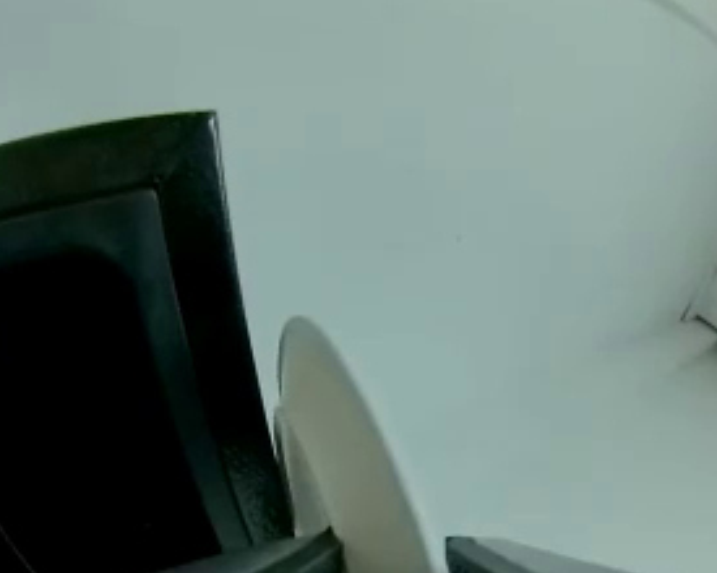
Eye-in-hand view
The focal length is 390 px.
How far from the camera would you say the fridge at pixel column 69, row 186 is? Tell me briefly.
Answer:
I'd say 10.0 centimetres.
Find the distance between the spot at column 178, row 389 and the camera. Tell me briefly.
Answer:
12.7 centimetres.
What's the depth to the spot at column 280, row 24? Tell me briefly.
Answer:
Close to 40.3 centimetres.
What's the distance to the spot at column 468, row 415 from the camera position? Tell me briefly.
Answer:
The depth is 85.6 centimetres.
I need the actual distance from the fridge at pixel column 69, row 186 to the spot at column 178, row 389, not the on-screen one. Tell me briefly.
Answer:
approx 7.3 centimetres
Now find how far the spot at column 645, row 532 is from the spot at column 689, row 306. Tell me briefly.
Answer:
99.5 centimetres
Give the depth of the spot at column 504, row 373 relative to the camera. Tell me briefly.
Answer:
The camera is 85.1 centimetres from the spot at column 504, row 373.
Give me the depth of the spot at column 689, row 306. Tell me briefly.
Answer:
It's roughly 122.2 centimetres from the lens.
